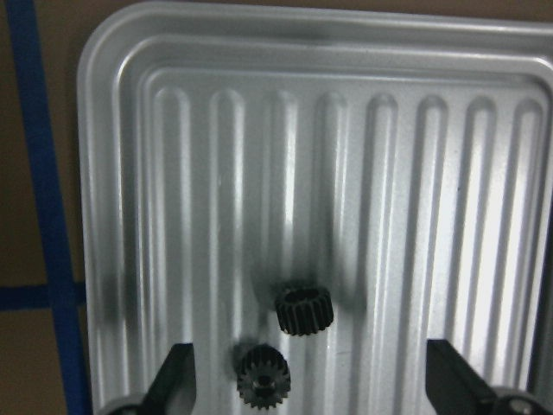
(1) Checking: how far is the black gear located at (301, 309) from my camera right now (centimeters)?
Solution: 15.4 centimeters
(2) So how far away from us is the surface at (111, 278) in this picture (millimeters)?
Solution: 162 millimeters
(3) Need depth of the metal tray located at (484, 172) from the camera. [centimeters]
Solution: 17.0 centimeters
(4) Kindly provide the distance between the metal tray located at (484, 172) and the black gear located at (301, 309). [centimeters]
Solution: 9.7 centimeters
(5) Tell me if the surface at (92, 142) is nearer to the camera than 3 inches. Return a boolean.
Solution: false
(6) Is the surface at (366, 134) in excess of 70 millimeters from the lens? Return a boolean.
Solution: true
